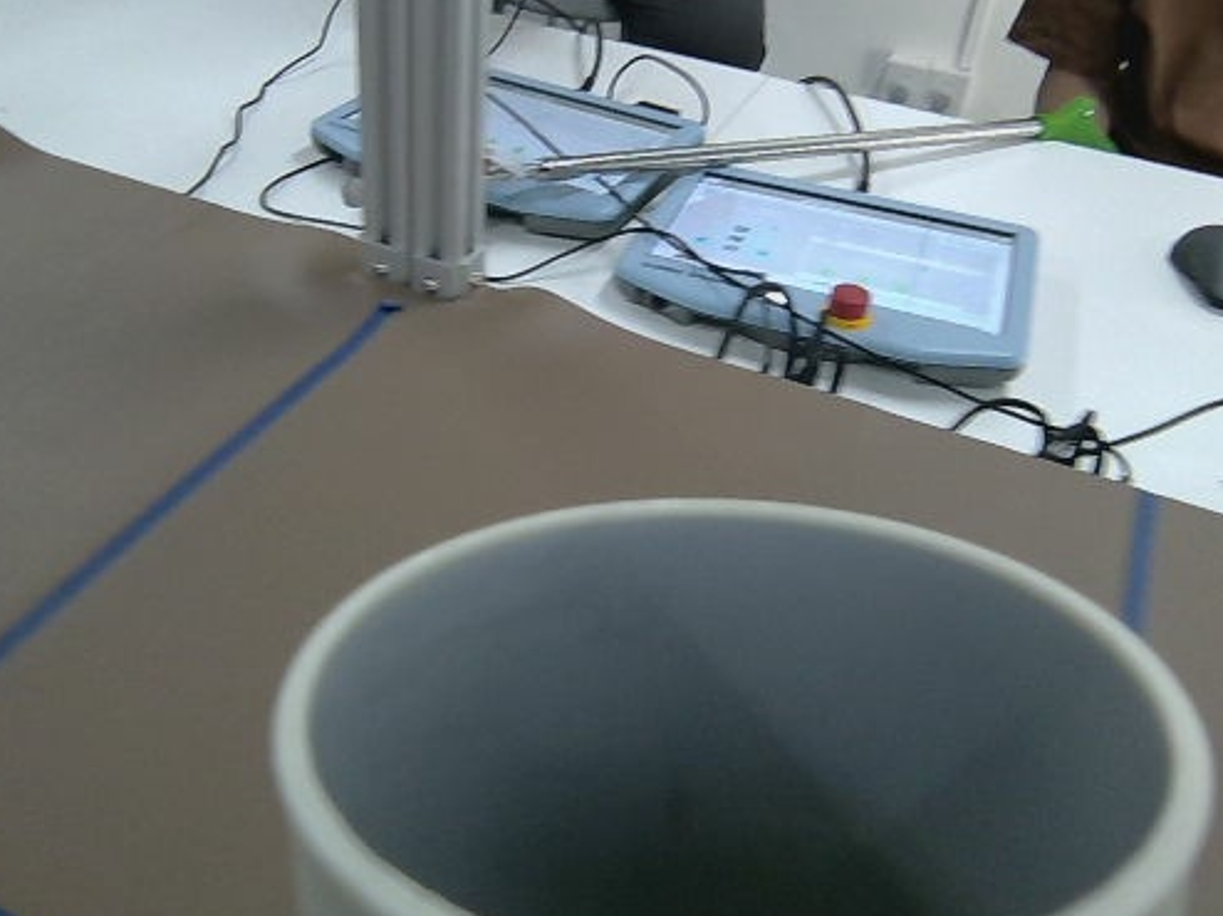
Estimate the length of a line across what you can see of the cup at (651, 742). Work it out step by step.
Physical size ≈ 9.0 cm
Opposite edges: (273, 742), (1206, 742)
Apparent size = 1206 - 273 = 933 px
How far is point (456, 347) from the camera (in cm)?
61.1
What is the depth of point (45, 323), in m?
0.603
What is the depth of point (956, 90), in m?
2.360
